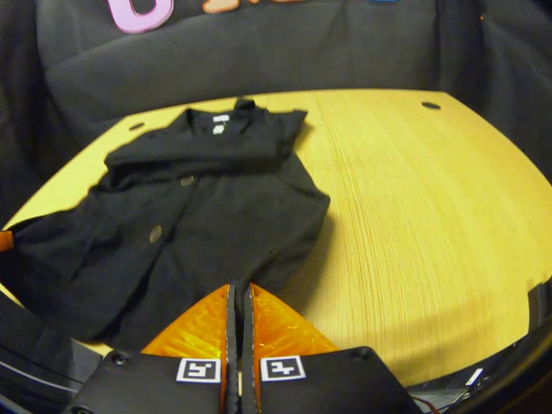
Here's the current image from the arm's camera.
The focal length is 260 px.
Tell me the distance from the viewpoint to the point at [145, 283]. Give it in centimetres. I'd estimate 23.9 cm.
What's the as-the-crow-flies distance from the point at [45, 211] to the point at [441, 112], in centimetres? About 95.6 cm, straight-line.
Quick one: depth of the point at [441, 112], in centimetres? About 54.4 cm.
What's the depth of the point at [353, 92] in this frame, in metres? Around 0.693 m.
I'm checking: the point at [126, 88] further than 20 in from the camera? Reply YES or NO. YES.
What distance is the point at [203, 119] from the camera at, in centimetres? About 58.8 cm.
